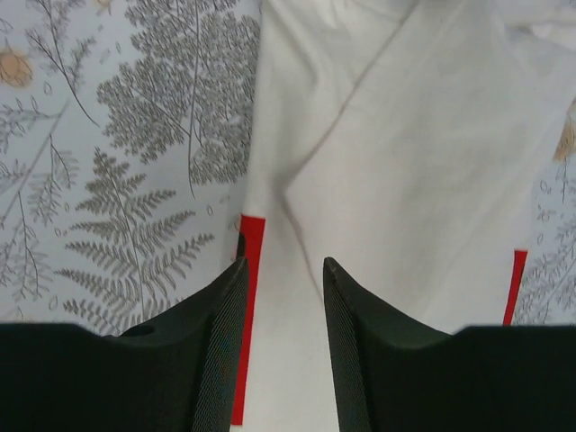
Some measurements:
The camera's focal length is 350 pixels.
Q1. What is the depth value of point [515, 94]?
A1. The z-distance from the camera to point [515, 94] is 22.2 centimeters.

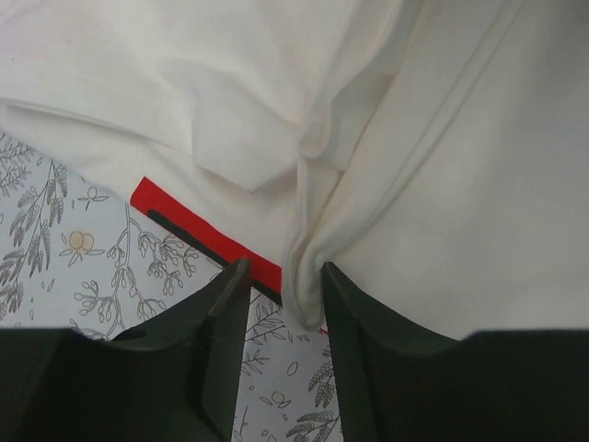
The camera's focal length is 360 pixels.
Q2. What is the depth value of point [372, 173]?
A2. The z-distance from the camera to point [372, 173] is 15.5 centimeters.

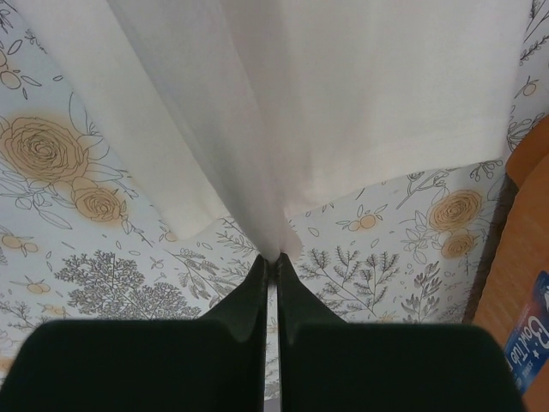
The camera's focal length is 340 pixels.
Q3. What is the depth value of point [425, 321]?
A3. The z-distance from the camera to point [425, 321] is 3.4 centimeters.

